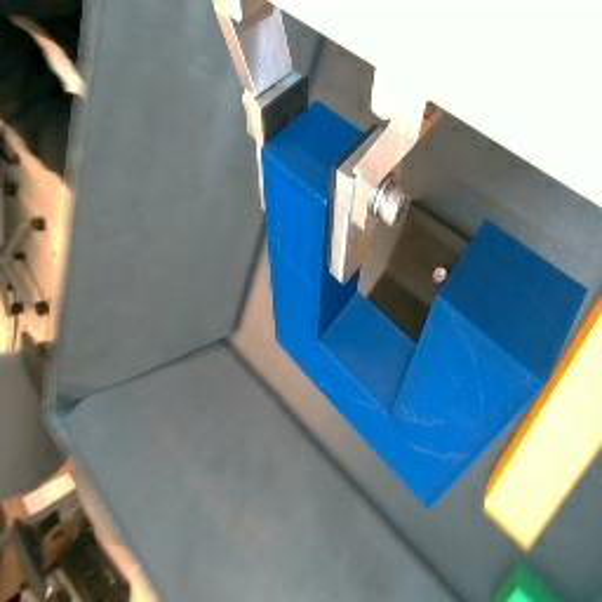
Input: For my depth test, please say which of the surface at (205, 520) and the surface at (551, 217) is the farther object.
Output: the surface at (205, 520)
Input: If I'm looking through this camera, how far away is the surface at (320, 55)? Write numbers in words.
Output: thirty-eight centimetres
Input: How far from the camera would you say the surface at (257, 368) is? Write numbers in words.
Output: forty-seven centimetres
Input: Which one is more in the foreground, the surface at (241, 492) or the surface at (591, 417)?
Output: the surface at (591, 417)
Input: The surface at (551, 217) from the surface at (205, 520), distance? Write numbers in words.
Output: forty centimetres
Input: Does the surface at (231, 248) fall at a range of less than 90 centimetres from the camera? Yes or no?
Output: yes
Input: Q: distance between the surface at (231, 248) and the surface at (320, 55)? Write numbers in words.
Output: nineteen centimetres
